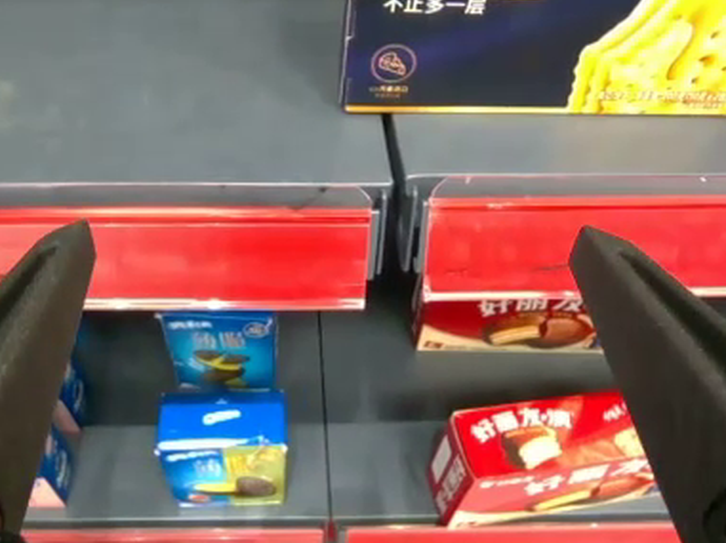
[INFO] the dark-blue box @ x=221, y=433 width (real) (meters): 0.102
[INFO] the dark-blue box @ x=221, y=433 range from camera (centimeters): 49.5
